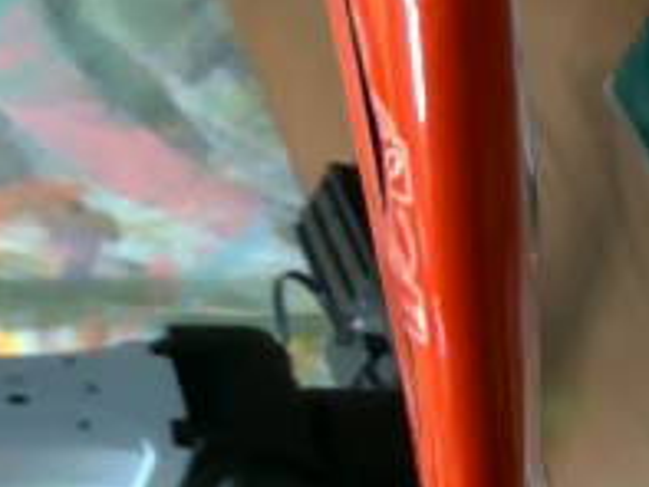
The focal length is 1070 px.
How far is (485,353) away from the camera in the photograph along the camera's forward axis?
0.227 ft

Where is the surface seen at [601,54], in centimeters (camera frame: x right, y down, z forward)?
(13.7, -9.3, 51.0)

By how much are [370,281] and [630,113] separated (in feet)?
0.65

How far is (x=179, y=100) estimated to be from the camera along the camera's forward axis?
108.6cm

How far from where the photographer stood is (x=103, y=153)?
110.9 cm

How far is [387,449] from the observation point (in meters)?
0.54

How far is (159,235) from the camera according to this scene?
121.2 cm

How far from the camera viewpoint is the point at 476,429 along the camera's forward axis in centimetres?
7.1

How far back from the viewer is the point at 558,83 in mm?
536

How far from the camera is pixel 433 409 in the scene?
72mm

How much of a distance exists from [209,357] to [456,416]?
1.471ft

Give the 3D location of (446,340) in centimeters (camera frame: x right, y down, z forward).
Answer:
(0.8, 0.6, 6.9)

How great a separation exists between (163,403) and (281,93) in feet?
1.22

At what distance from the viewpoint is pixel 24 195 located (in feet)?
3.68

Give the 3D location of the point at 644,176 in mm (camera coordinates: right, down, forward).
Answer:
(147, -31, 476)

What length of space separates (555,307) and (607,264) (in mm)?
41
